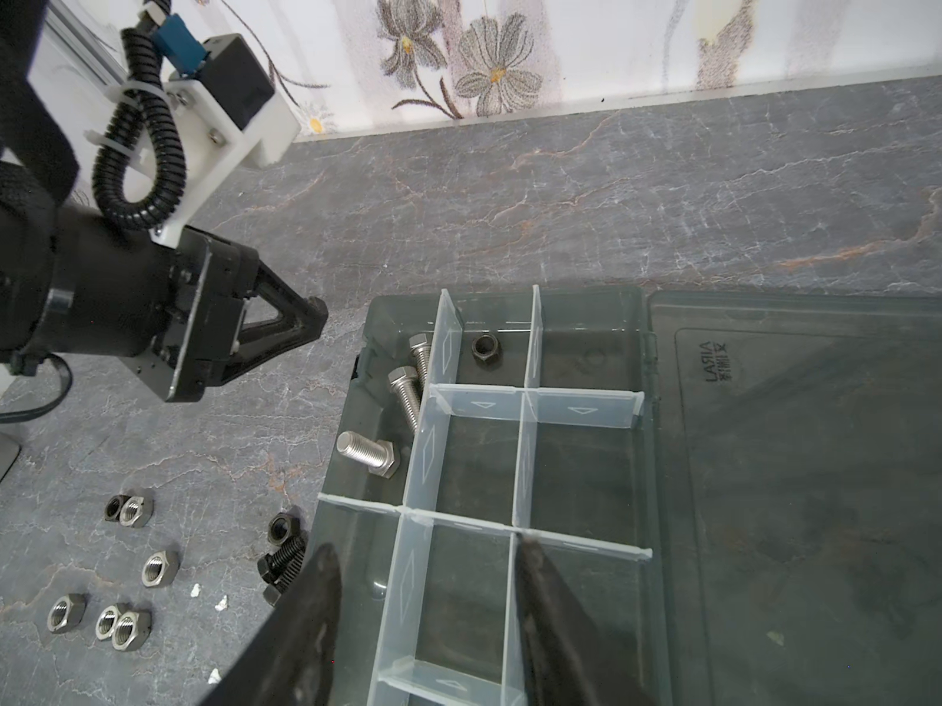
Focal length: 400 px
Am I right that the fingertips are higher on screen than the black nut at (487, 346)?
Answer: no
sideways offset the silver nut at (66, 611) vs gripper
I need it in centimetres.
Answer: left by 30.0 cm
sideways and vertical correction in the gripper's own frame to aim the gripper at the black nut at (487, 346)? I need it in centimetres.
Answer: right by 5.3 cm, then down by 5.7 cm
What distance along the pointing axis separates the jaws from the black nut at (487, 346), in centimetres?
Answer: 22.1 cm
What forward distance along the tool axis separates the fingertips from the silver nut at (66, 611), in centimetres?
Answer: 14.1 cm
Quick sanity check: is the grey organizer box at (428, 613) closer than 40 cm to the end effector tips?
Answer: yes
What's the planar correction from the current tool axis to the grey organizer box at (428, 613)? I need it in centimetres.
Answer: right by 0.5 cm, then down by 16.7 cm
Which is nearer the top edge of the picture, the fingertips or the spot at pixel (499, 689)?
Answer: the fingertips
